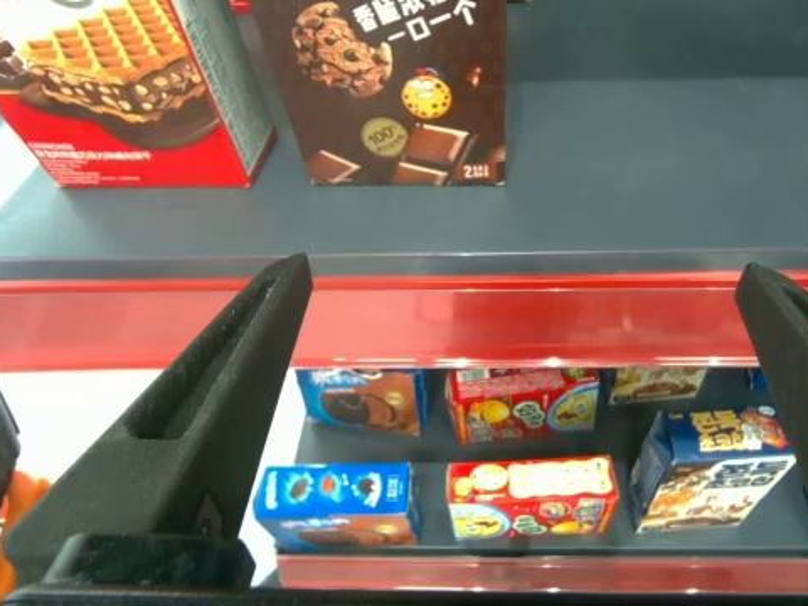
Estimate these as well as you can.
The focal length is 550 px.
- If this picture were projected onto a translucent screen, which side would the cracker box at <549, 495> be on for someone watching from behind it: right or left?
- left
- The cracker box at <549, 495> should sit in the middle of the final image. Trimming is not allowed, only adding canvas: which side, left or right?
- right
